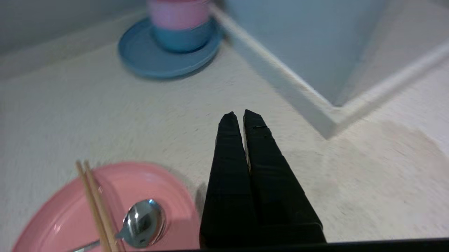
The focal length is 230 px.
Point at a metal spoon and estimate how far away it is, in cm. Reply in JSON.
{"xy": [140, 224], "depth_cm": 27.6}
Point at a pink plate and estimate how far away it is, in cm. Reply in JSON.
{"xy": [112, 207], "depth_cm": 29.1}
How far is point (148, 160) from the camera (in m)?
0.341
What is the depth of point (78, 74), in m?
0.473
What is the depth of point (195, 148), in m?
0.350
